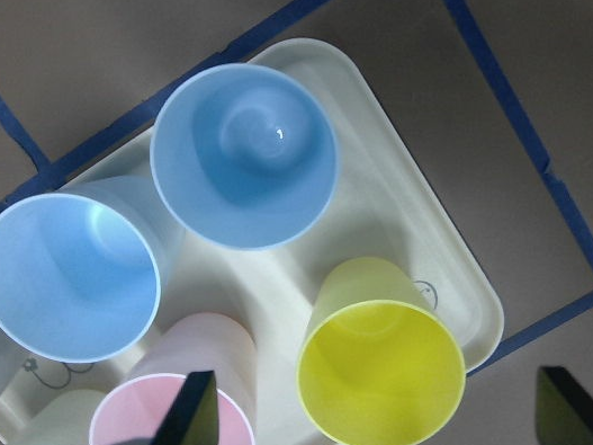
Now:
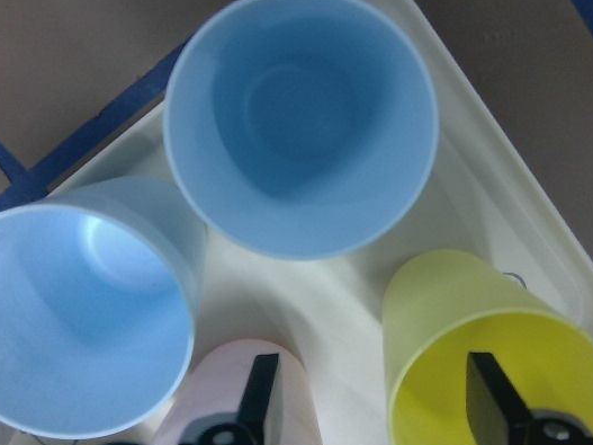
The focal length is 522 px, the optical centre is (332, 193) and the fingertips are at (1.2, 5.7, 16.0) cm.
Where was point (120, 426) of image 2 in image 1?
[101, 357]
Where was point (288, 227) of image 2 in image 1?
[237, 226]
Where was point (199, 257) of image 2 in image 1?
[173, 243]
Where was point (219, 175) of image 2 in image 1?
[191, 184]
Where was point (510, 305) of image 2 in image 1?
[390, 299]
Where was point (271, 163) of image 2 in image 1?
[238, 177]
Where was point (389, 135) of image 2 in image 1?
[319, 167]
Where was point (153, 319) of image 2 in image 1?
[135, 287]
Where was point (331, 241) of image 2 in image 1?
[267, 238]
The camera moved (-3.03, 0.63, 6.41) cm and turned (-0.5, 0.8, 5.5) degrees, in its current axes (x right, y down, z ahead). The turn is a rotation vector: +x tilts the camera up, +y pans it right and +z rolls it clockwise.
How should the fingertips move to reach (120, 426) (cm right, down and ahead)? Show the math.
Match in image 1: (101, 357)
Lens distortion: small
Without the rotation = (101, 357) rotated by (0.5, -0.8, -5.5) degrees = (110, 375)
Disparity in y = 375 - 426 = -51 px
Pixels from centre = 375 - 193 = 182 px
Depth = (focal length * move down - pixels from centre * move ahead) / disparity = (522 * 0.63 - 182 * 6.41) / (-51) = (328.86 - 1166.62) / (-51) = -837.76 / (-51) = 16.4 cm
Right of the camera = (x - centre x) * depth / focal length = (120 - 332) * 16.4 / 522 = -6.7 cm
Down from the camera = (y - centre y) * depth / focal length = (426 - 193) * 16.4 / 522 = 7.3 cm
Offset = (right, down, depth) - fingertips = (-6.7, 7.3, 16.4) - (1.2, 5.7, 16.0) = (-7.9, 1.6, 0.4) cm
Would the fingertips close on that exact spot? no
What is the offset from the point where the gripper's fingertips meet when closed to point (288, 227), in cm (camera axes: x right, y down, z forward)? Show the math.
Match in image 1: (237, 226)
Lens distortion: small
Without the rotation = (237, 226) rotated by (0.5, -0.8, -5.5) degrees = (233, 231)
Disparity in x = 233 - 288 = -55 px
Pixels from centre = 233 - 332 = -99 px
Depth = (focal length * move right - pixels from centre * move ahead) / disparity = (522 * (-3.03) - (-99) * 6.41) / (-55) = (-1581.66 - (-634.59)) / (-55) = -947.07 / (-55) = 17.2 cm
Right of the camera = (x - centre x) * depth / focal length = (288 - 332) * 17.2 / 522 = -1.4 cm
Down from the camera = (y - centre y) * depth / focal length = (227 - 193) * 17.2 / 522 = 1.1 cm
Offset = (right, down, depth) - fingertips = (-1.4, 1.1, 17.2) - (1.2, 5.7, 16.0) = (-2.6, -4.6, 1.2) cm
Would the fingertips close on that exact spot? no
